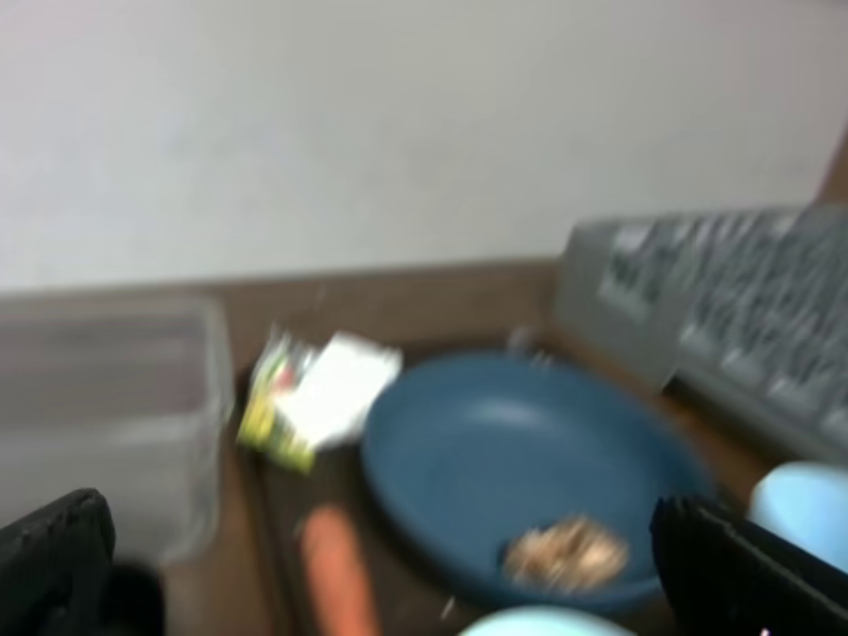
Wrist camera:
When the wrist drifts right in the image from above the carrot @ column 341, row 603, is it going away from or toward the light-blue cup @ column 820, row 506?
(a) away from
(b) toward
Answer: (b)
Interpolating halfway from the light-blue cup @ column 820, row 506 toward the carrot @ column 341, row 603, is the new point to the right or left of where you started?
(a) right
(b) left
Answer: (b)
